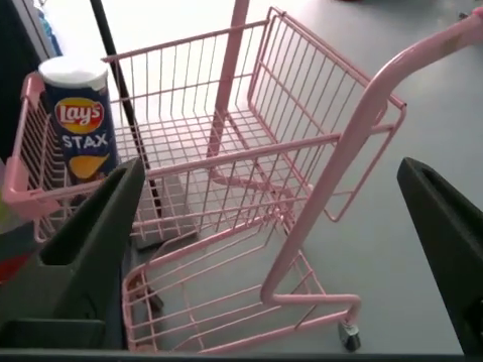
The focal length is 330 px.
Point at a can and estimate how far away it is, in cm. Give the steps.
Pixel: (76, 75)
Opposite edges: (54, 124), (110, 109)
Size in pixels = sqrt((110 - 54)^2 + (124 - 109)^2) = 58 px
Real size: about 6.5 cm
Depth = focal length * real size / size in pixels = 330 * 6.5 / 58 = 37.0 cm
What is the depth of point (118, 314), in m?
0.858
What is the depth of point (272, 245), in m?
1.100
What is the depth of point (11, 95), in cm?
65.9
